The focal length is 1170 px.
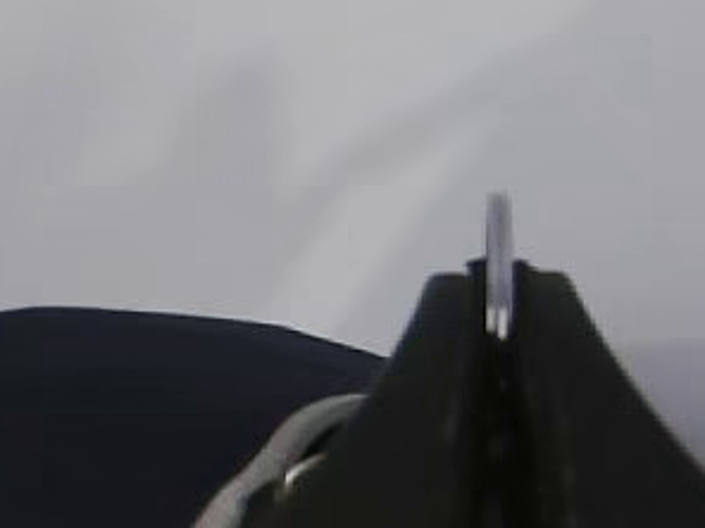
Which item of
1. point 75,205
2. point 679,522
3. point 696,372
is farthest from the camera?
point 75,205

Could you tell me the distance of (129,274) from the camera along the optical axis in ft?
1.34

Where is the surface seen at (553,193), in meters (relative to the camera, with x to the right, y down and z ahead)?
(0.063, -0.021, 0.364)

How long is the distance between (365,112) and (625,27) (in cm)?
9.2

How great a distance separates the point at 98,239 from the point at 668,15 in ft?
0.68

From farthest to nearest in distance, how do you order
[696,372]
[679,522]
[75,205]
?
[75,205] > [696,372] > [679,522]

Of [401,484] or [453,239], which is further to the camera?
[453,239]

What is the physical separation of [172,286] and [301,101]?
75mm

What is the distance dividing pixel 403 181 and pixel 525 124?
4.4cm

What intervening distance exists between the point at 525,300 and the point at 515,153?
27.0cm

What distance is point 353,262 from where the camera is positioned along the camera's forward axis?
0.38 m

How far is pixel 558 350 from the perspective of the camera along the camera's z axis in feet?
0.32

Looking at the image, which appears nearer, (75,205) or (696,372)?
(696,372)

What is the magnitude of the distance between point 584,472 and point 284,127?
13.09 inches

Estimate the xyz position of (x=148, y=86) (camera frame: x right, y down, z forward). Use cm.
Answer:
(-7.3, -6.4, 43.2)

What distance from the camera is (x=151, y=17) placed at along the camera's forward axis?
44.1 centimetres

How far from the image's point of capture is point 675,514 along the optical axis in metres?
0.08

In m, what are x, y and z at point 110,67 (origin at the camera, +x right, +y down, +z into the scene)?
(-0.088, -0.073, 0.440)

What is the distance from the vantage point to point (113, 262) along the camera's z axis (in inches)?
16.26

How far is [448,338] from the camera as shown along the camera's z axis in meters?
0.10

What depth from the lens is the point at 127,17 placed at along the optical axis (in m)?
0.45

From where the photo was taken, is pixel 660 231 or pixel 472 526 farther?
pixel 660 231

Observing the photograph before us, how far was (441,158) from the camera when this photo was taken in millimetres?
382
